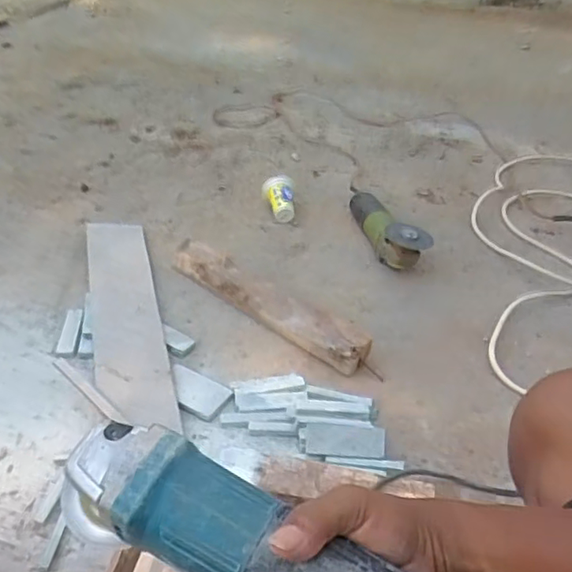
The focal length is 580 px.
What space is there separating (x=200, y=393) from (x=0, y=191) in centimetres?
73.3

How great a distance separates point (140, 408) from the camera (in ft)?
2.50

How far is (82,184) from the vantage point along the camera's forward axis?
125.1 cm

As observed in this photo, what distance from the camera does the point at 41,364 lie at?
830 millimetres

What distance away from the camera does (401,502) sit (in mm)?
363

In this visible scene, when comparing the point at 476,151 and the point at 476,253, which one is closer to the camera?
the point at 476,253

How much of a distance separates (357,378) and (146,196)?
661mm

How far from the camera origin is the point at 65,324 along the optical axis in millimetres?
890

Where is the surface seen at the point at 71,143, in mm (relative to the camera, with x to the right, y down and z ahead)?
(-536, -356, 1422)

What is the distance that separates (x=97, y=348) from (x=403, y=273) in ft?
1.81

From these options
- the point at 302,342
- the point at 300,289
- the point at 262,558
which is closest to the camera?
the point at 262,558

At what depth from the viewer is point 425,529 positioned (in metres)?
0.35

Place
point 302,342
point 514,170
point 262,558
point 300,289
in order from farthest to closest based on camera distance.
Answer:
point 514,170, point 300,289, point 302,342, point 262,558

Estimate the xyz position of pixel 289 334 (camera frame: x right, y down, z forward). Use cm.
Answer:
(0.5, 7.4, 90.1)

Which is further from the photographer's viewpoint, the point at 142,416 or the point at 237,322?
the point at 237,322

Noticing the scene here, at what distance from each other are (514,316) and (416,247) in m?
0.20

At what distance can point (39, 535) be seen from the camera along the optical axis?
2.063 ft

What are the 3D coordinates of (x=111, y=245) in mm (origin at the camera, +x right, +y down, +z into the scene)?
(-318, -73, 1047)

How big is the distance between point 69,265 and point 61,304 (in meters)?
0.11

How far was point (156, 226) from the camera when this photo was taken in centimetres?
115.7

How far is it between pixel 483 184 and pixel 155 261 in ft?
2.62

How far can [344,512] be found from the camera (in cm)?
32.8

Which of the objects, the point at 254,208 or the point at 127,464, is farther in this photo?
the point at 254,208
